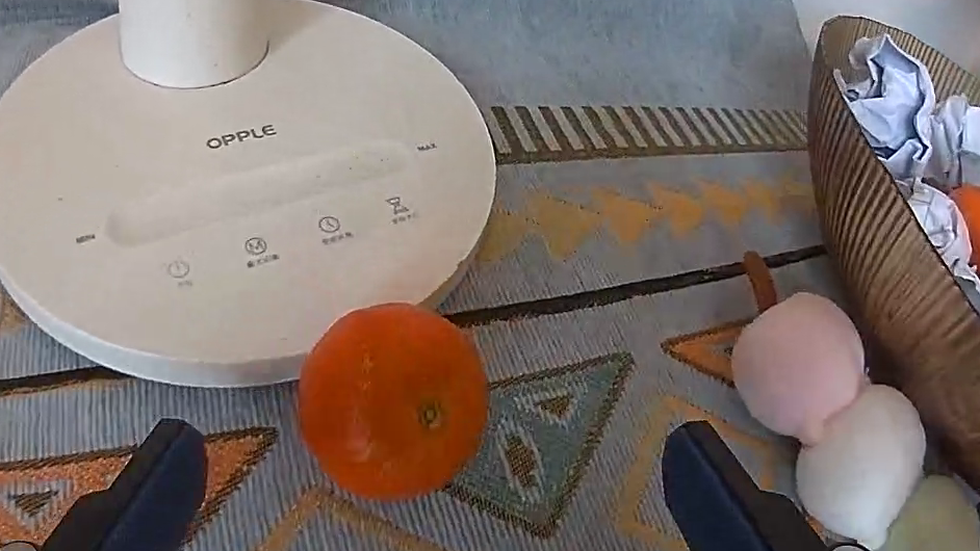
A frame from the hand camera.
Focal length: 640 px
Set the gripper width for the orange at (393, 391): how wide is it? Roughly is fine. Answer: 4 centimetres
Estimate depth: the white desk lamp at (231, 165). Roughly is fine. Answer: 17 centimetres
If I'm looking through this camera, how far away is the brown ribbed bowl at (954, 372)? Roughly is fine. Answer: 12 centimetres
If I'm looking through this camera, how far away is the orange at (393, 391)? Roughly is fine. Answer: 12 centimetres
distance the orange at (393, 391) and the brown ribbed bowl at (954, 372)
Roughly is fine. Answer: 14 centimetres
